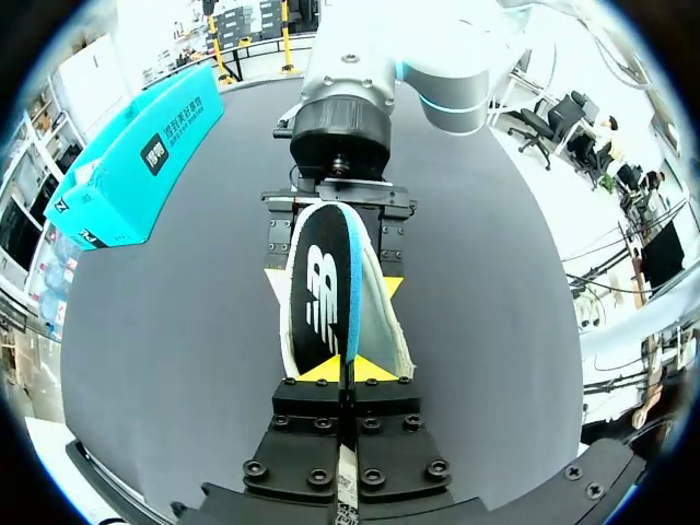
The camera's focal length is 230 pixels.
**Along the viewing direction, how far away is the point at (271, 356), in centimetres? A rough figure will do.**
21cm

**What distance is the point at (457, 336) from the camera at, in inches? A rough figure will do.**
9in

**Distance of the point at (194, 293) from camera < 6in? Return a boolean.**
False

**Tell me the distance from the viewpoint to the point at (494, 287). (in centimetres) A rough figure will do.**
25cm

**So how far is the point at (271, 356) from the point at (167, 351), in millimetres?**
139mm

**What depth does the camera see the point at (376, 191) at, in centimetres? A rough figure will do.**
18cm

